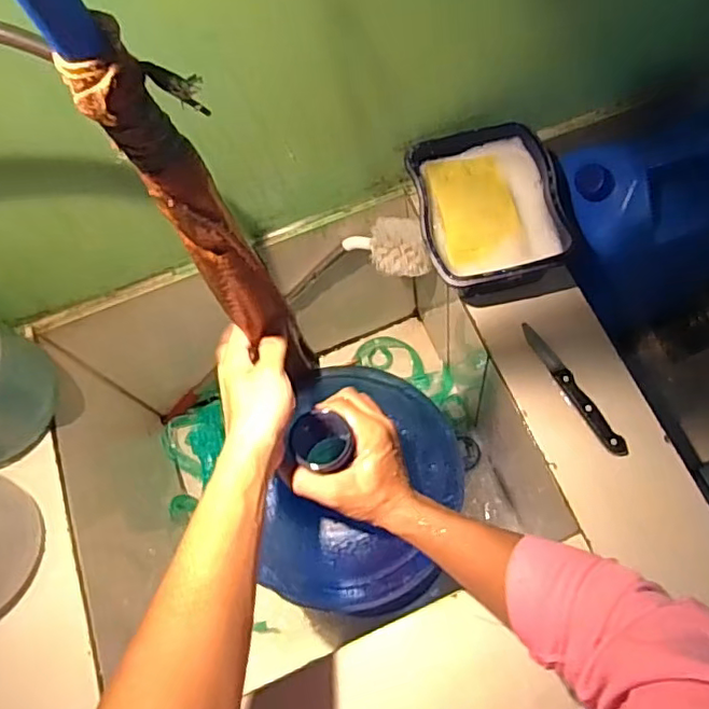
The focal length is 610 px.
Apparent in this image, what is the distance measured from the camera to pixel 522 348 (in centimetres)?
68.7

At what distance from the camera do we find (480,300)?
0.72m

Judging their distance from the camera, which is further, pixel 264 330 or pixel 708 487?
pixel 708 487

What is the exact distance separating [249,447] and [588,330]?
430 millimetres

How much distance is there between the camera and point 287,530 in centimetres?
61.5

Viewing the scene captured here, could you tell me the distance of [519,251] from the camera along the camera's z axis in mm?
670

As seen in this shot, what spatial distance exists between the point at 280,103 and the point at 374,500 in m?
0.41

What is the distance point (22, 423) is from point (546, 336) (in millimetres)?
590

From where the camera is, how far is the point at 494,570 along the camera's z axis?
1.618ft

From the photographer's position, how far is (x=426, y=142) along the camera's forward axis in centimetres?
71.6

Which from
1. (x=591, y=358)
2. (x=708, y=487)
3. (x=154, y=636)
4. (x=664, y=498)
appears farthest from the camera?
(x=708, y=487)

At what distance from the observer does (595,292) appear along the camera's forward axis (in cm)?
75.3

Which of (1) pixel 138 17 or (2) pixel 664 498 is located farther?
(2) pixel 664 498

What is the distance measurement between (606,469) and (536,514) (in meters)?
0.34

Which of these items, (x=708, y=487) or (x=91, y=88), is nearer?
(x=91, y=88)

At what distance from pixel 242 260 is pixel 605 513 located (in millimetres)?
459

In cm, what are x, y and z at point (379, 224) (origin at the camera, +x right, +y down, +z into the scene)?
(3.6, -17.0, 78.8)

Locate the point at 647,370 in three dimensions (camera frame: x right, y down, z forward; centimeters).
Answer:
(52.4, 2.8, 102.8)

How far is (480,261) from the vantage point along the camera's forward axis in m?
0.67

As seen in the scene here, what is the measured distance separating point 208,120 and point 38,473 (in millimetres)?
430

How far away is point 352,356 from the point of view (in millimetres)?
1139

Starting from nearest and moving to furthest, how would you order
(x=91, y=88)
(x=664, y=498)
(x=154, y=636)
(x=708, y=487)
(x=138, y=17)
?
(x=91, y=88), (x=154, y=636), (x=138, y=17), (x=664, y=498), (x=708, y=487)

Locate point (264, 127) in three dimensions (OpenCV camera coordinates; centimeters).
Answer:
(-9.1, -23.9, 64.9)
